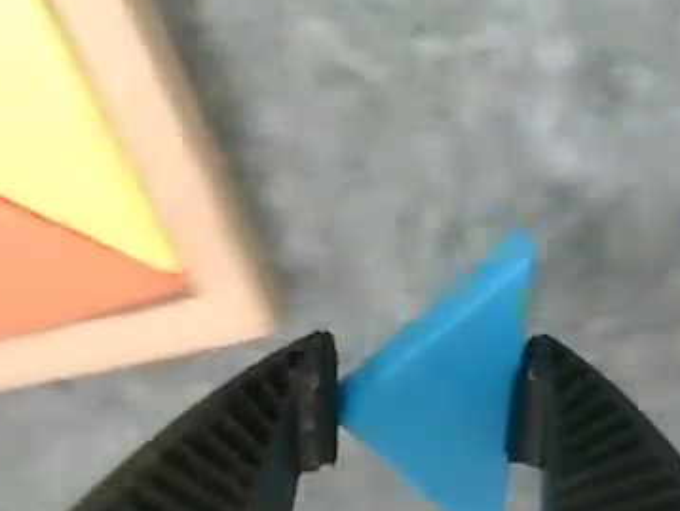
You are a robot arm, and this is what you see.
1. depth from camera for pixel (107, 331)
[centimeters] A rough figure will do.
Estimated at 15 centimeters.
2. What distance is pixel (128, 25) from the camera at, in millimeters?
119 millimeters from the camera.
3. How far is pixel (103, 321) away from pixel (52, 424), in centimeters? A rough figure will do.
Estimated: 4 centimeters.
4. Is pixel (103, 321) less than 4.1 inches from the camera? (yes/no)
No
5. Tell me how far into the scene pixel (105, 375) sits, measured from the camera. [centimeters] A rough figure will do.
16 centimeters, roughly.
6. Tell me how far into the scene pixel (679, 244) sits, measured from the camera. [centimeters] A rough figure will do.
Roughly 13 centimeters.
